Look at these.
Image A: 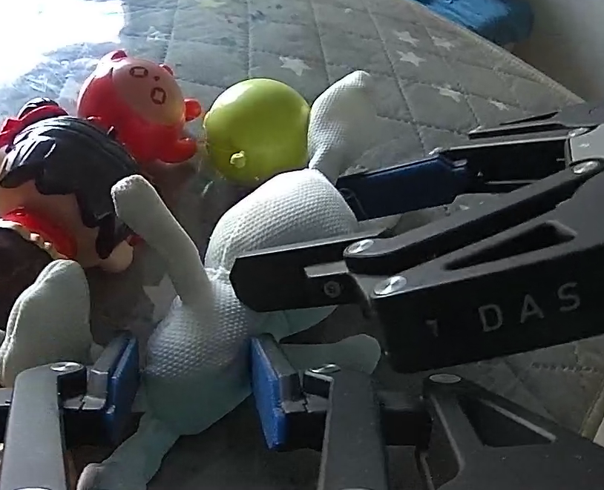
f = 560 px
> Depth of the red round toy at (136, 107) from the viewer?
Roughly 21.3 cm from the viewpoint.
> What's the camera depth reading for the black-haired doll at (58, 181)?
That's 16.4 cm.
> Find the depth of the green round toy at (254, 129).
About 22.2 cm from the camera.
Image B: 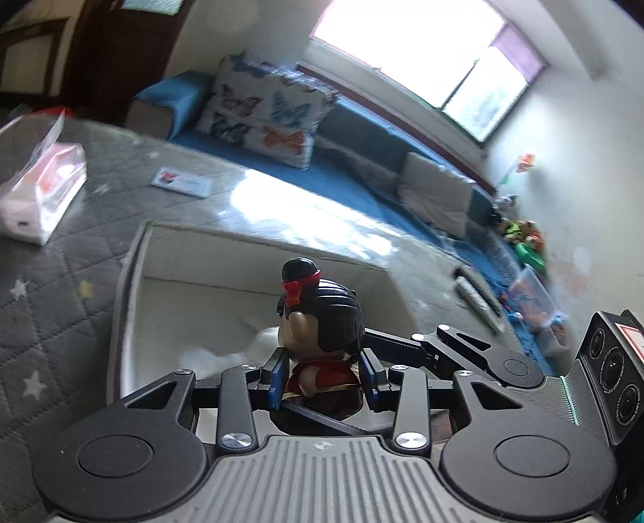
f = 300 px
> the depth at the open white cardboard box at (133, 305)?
17.2 cm, roughly.
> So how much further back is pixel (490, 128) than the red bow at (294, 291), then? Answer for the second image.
234.9 cm farther.
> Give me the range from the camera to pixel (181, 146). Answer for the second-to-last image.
Maybe 24.1 cm.
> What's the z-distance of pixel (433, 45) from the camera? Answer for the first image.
Approximately 42.7 cm.
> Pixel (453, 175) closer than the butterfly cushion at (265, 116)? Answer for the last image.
no
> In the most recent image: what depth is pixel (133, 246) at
It's roughly 19.6 cm from the lens.
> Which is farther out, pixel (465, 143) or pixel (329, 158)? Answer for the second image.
Pixel (465, 143).
